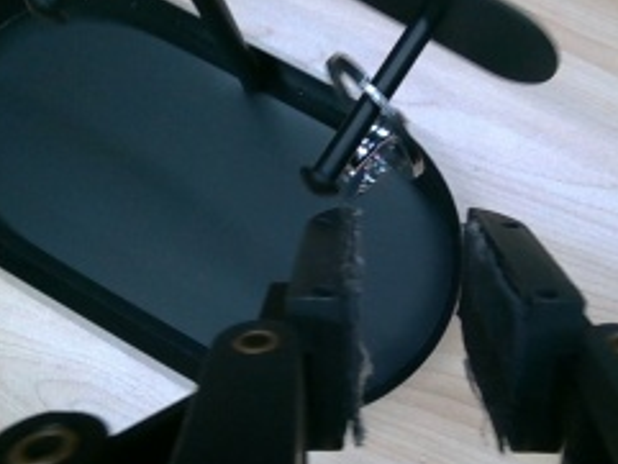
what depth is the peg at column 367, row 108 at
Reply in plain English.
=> The camera is separated from the peg at column 367, row 108 by 10.3 centimetres.
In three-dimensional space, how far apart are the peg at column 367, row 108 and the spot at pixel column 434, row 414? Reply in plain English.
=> As the crow flies, the peg at column 367, row 108 to the spot at pixel column 434, row 414 is 21.7 centimetres.
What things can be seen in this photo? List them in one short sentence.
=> A black stand with a rounded tray base and rods, a shiny silver ring-like item on one rod, a dark gripper and a pale wood-grain surface are in view.
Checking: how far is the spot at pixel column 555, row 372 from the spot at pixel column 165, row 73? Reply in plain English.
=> The distance of the spot at pixel column 555, row 372 from the spot at pixel column 165, row 73 is about 28.4 centimetres.
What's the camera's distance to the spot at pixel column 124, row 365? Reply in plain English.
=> The camera is separated from the spot at pixel column 124, row 365 by 30.0 centimetres.
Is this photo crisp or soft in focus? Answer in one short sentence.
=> The photo is soft and somewhat blurry, with little fine detail.
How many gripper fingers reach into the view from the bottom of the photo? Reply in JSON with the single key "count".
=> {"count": 2}
